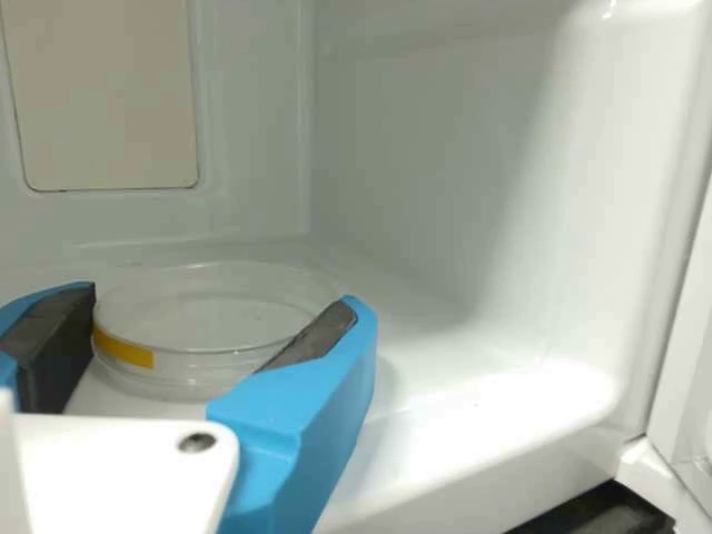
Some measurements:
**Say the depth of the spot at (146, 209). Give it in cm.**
I'd say 34.0 centimetres.

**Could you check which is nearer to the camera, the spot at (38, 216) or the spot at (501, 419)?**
Looks like the spot at (501, 419).

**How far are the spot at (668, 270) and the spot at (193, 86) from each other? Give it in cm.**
Roughly 28.9 centimetres in a straight line.

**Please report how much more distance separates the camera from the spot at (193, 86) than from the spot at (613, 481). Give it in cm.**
About 13.3 centimetres further away.

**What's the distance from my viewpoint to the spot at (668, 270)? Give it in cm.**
Roughly 16.4 centimetres.

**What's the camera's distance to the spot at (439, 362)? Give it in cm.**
About 20.2 centimetres.

